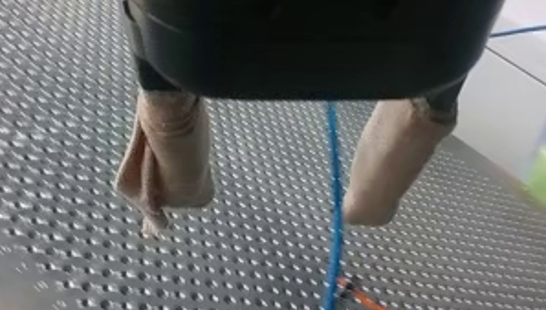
* **the point at <215, 276> distance to camera:** 18.4 inches.
* **proximity winner the point at <517, 59> vs the point at <222, 110>:** The point at <222, 110>.
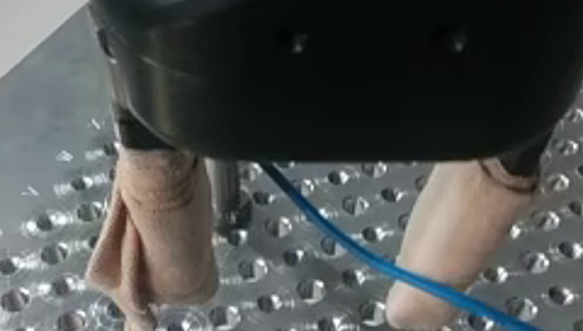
* **the point at <358, 174> distance to camera:** 10.4 inches.
* **proximity winner the point at <173, 315> vs the point at <103, 154>:** The point at <173, 315>.
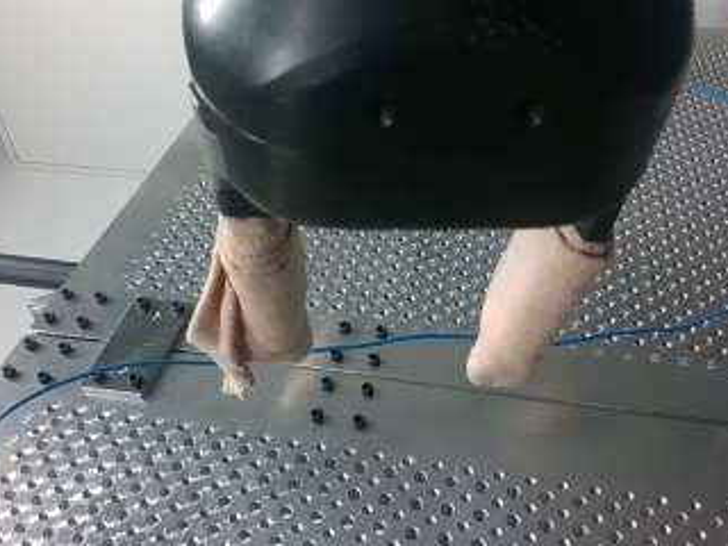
* **the point at <412, 394> distance to camera:** 19.7 inches.
* **proximity winner the point at <390, 369> vs the point at <499, 487>:** The point at <499, 487>.
